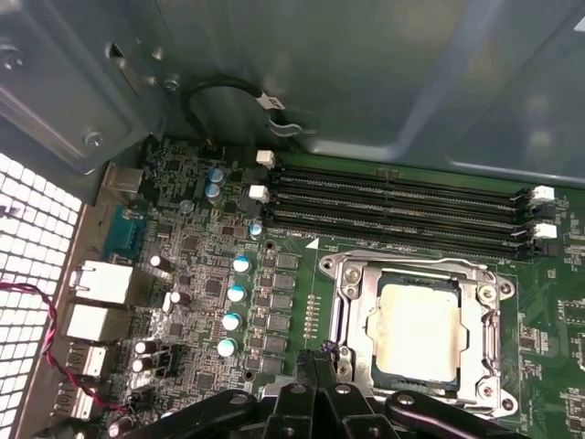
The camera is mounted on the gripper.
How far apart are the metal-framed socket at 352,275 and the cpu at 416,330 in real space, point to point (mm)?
41 millimeters
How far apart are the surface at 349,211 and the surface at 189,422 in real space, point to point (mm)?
136 millimeters
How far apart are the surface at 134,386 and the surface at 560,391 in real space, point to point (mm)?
211 millimeters
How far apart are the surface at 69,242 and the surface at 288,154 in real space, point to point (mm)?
122 millimeters
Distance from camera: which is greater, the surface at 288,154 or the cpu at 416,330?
the surface at 288,154
